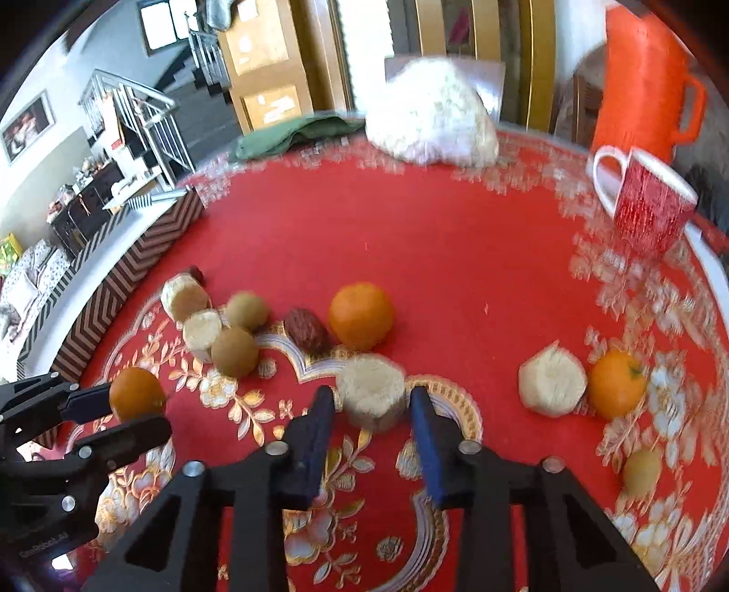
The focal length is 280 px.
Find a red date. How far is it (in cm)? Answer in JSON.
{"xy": [306, 329], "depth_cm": 14.1}
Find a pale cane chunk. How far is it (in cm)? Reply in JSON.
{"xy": [373, 392], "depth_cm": 11.3}
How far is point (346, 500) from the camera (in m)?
0.105
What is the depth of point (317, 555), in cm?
9.0
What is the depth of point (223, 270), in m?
0.203
